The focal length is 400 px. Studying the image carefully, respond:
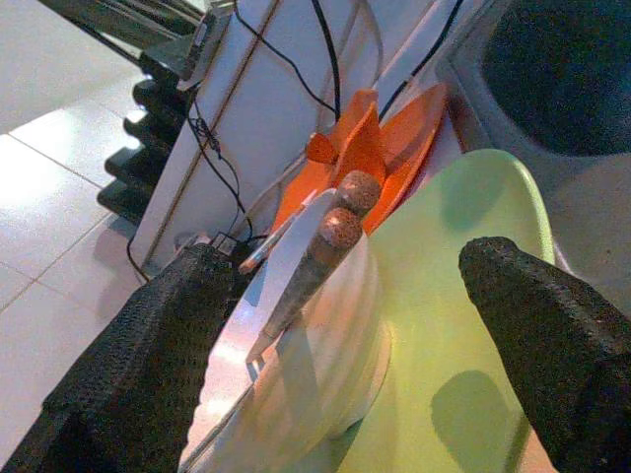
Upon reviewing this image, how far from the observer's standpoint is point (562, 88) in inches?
14.16

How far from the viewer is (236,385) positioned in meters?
0.23

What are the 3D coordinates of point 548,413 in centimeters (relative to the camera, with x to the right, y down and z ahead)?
(4.1, 3.1, 7.0)

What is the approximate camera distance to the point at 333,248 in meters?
0.09

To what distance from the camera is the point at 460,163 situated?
0.644 feet

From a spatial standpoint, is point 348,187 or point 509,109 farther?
point 509,109

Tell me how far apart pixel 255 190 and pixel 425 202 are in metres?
0.45

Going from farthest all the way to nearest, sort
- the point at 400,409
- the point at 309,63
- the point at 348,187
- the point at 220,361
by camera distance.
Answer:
the point at 309,63, the point at 220,361, the point at 400,409, the point at 348,187

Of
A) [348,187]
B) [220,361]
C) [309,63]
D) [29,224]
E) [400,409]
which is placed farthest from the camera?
[29,224]

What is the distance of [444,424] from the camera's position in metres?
0.12

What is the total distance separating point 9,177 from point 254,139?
561 millimetres

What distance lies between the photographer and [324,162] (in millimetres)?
301

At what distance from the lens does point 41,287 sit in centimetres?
69.1

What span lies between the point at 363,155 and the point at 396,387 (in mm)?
217

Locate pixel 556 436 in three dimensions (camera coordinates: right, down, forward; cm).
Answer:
(4.1, 3.4, 6.9)

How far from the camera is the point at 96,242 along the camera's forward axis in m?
0.79

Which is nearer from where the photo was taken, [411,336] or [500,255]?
[500,255]

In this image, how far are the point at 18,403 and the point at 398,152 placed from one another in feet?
2.06

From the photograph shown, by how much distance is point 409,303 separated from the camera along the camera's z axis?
0.19m

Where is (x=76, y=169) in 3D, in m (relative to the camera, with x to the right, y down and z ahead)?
(-0.536, -0.149, 0.881)

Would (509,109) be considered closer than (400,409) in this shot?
No

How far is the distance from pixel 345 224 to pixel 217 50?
1.653 ft

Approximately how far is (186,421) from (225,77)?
0.53 metres
